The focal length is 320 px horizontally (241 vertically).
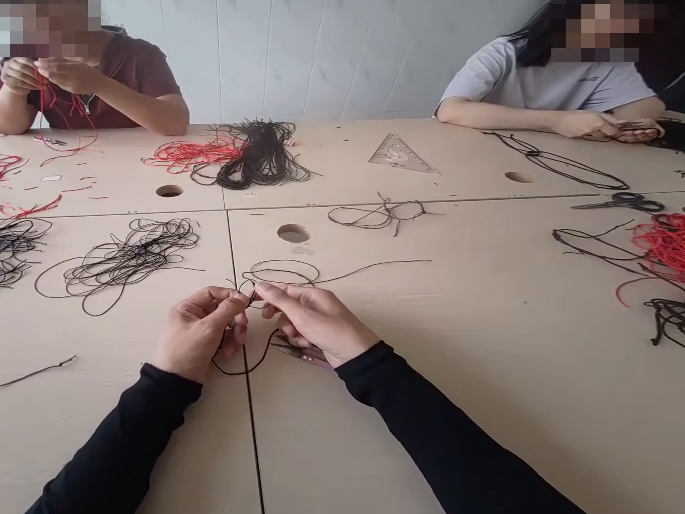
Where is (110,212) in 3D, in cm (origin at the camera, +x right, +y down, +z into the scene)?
(-38.3, -9.6, 44.0)

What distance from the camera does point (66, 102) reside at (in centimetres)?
52.0

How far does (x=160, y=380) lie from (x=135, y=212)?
37.2 centimetres

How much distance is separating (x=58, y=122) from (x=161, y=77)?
320 mm

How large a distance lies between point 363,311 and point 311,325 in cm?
11.8

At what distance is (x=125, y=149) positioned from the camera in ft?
1.95

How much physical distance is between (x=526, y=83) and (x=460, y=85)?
7.69 inches

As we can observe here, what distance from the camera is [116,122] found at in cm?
62.7

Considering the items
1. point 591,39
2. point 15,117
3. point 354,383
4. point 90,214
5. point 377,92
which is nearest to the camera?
point 354,383

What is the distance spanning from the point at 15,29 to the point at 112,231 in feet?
3.16

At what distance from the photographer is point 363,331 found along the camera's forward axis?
30.3 cm

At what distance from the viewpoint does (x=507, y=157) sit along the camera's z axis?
0.84m

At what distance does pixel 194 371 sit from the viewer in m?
0.27

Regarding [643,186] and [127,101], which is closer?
[127,101]

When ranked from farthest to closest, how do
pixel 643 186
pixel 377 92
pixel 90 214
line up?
pixel 377 92, pixel 643 186, pixel 90 214

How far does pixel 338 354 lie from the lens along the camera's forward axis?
297 millimetres

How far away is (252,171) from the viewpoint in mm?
607

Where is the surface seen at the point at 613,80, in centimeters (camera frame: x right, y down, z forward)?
(72.3, -66.7, 110.4)

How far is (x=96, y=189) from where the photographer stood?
18.89 inches

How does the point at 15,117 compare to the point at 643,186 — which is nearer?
the point at 15,117

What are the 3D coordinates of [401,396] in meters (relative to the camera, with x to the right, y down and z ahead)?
(0.038, 0.139, 0.288)

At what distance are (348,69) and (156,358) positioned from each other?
2.00 m

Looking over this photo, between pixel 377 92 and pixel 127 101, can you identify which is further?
pixel 377 92
